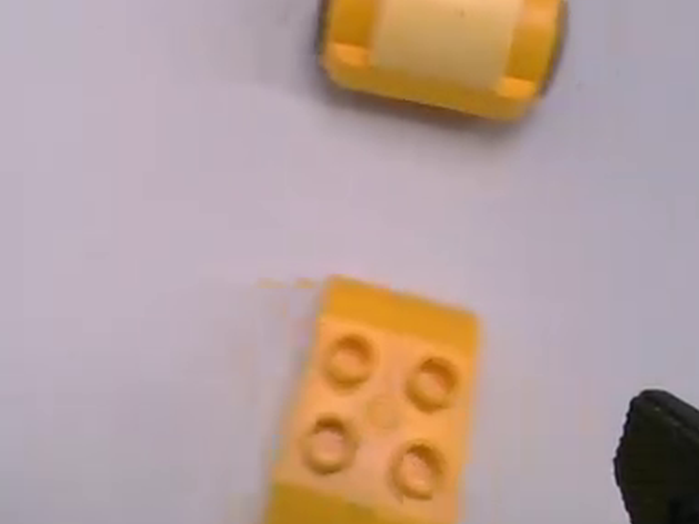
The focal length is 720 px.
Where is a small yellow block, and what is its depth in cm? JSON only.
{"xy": [360, 513], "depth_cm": 12.4}
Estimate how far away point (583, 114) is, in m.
0.194
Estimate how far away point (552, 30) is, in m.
0.168
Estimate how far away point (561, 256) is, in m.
0.171
